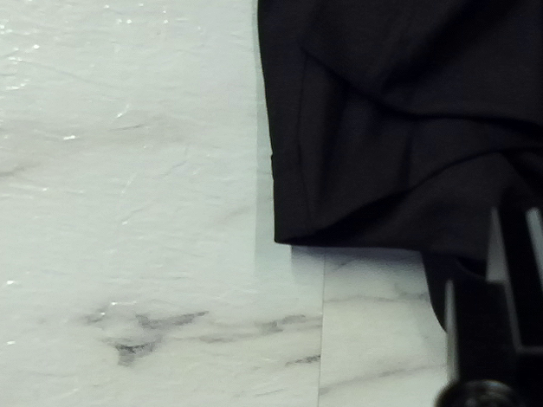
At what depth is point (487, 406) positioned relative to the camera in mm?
102

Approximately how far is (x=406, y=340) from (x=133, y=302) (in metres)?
0.12

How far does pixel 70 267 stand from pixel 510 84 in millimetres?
194

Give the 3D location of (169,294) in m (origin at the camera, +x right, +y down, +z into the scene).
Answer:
(-0.040, 0.038, 0.385)

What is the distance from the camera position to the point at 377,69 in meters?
0.35

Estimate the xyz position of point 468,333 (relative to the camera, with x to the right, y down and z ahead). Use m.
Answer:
(0.027, 0.018, 0.123)

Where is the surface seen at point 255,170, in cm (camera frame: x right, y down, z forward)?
(-0.5, -1.4, 38.0)

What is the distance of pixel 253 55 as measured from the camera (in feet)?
1.23

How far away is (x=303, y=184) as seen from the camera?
0.36 m

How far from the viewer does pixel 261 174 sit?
0.38 meters

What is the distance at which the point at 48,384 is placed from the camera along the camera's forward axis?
389mm

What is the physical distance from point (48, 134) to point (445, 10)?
0.16 metres

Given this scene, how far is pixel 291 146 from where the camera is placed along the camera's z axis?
36.2cm

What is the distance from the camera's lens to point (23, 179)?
0.38 m

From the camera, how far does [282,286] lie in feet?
1.26

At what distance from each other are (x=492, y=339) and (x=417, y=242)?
0.23 meters
